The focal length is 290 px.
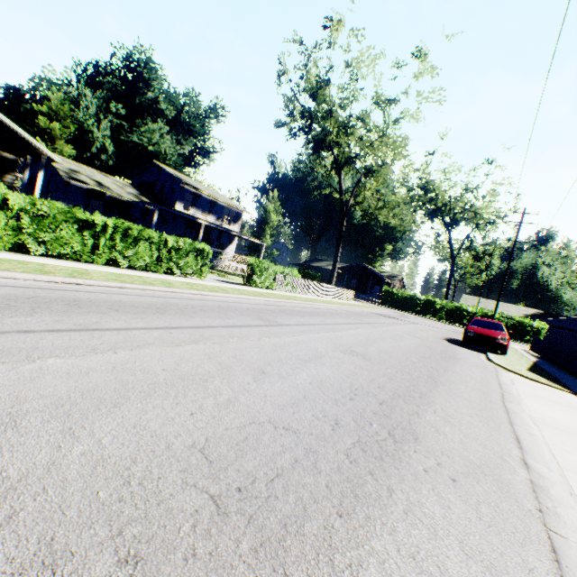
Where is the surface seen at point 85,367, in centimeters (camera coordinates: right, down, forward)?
(-212, 82, 300)

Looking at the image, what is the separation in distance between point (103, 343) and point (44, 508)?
256 cm

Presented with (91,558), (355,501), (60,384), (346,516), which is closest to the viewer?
(91,558)

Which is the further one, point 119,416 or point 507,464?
point 507,464

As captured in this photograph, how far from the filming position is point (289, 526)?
1.72 m

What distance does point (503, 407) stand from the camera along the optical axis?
530cm

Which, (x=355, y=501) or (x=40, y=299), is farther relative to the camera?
(x=40, y=299)

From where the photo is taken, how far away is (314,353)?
19.2 ft

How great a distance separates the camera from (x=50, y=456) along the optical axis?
179 centimetres

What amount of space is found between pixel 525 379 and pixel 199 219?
26.8 metres

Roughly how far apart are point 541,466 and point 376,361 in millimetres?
3352

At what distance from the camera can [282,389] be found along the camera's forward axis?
12.1 ft

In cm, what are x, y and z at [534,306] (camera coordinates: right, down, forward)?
(6014, 452, 7062)

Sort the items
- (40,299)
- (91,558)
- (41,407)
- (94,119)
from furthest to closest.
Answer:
(94,119) > (40,299) > (41,407) > (91,558)

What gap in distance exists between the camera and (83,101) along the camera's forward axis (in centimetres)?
3953

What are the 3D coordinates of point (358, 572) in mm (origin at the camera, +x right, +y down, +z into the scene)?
(373, 1515, 1541)

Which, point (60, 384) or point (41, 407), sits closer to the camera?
point (41, 407)

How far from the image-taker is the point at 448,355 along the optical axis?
10125 mm

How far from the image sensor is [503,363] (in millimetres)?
11000

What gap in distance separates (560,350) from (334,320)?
13800mm

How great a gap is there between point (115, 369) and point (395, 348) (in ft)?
25.5

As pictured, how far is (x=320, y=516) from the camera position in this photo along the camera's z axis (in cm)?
185

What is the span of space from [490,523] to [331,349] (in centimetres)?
455
